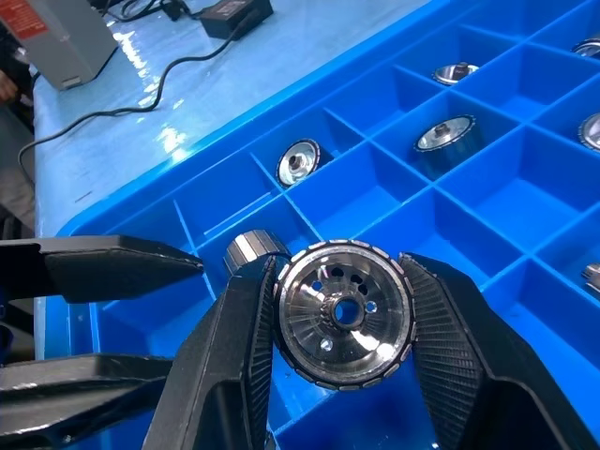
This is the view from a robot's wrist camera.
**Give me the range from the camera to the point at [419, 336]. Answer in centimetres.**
8.6 centimetres

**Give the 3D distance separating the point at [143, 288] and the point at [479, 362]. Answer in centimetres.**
11.2 centimetres

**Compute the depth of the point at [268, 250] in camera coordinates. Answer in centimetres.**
17.0 centimetres

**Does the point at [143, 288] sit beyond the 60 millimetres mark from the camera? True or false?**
true

